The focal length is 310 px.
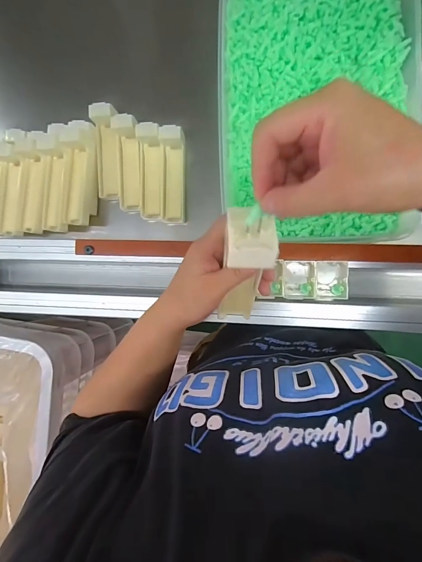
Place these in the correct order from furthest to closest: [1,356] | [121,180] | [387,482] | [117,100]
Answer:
[117,100]
[121,180]
[1,356]
[387,482]

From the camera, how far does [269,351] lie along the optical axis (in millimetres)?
328

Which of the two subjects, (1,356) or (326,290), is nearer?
(326,290)

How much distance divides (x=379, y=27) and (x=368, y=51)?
0.098ft

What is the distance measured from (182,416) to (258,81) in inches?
16.95

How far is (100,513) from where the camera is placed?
0.615ft

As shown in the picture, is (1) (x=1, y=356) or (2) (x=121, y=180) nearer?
(1) (x=1, y=356)

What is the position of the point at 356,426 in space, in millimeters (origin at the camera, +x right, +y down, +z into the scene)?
(101, 101, 215)

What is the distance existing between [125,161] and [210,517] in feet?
1.618

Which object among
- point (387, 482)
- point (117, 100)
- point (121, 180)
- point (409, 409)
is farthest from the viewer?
point (117, 100)

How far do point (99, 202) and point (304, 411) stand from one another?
0.464 metres

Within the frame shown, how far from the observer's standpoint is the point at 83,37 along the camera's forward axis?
5.721ft

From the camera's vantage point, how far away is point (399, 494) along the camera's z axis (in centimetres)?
17.6

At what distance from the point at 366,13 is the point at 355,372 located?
46.4cm

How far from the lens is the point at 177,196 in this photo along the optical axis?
0.508 meters

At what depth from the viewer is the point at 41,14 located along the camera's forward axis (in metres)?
1.531

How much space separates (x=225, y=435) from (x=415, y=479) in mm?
117

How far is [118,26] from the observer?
1.854m

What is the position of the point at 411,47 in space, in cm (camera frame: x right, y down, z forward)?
(24.7, -28.9, 38.3)

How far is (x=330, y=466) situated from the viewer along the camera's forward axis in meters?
0.198

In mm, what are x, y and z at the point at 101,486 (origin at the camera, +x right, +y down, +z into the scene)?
(-73, 136, 206)

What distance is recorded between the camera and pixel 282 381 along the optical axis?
0.838ft

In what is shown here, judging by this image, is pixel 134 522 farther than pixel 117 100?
No
